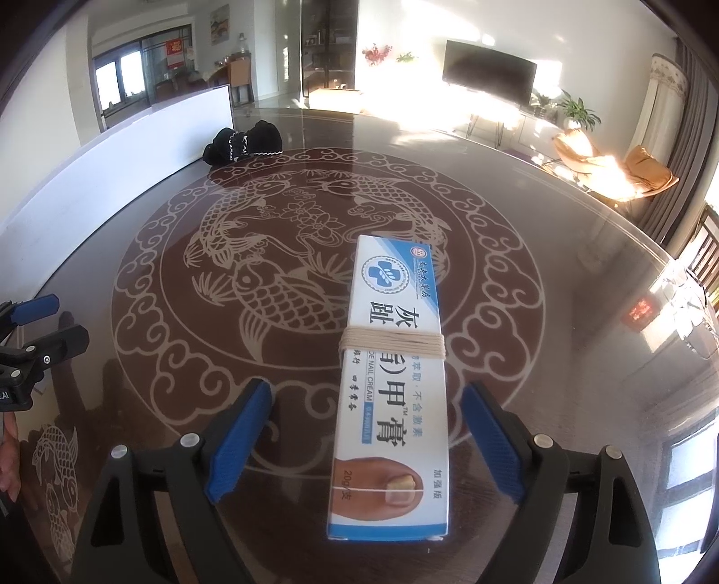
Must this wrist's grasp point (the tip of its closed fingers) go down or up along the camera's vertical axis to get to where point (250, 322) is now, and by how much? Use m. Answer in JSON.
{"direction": "up", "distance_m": 0.029}

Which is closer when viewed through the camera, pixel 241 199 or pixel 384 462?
pixel 384 462

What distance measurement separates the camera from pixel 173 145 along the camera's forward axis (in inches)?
10.20

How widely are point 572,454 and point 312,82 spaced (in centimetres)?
386.0

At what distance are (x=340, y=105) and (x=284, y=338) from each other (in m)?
3.12

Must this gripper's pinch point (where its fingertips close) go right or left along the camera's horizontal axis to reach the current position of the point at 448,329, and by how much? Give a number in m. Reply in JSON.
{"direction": "right", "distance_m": 0.046}

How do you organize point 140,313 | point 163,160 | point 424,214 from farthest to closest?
point 163,160 → point 424,214 → point 140,313

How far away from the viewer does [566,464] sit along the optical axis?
0.178 feet

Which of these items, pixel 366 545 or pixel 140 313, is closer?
pixel 366 545

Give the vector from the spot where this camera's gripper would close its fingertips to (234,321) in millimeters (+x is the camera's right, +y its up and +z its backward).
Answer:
(-75, 29, -16)

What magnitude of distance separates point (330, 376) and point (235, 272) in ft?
0.32

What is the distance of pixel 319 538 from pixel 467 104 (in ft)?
9.62

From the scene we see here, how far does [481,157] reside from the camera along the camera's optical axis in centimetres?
33.4

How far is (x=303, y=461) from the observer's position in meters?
0.10

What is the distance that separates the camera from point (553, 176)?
13.22 inches

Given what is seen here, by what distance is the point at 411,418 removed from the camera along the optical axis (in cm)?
9.3

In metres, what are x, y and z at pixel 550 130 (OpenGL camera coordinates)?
(1.678, 1.602, -1.676)

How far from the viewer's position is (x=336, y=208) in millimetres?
217

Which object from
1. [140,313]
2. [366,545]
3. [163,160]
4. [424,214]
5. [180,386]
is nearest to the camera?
[366,545]

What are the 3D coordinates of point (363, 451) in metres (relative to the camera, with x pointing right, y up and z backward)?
(0.000, -0.048, -0.084)

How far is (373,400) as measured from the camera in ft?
0.32

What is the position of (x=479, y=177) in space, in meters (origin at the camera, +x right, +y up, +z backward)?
(0.137, 0.155, -0.281)

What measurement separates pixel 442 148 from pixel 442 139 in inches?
1.92

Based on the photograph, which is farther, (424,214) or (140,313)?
(424,214)

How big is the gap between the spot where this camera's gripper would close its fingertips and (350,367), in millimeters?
30

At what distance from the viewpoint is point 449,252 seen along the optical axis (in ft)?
0.62

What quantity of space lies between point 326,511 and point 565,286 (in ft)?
0.72
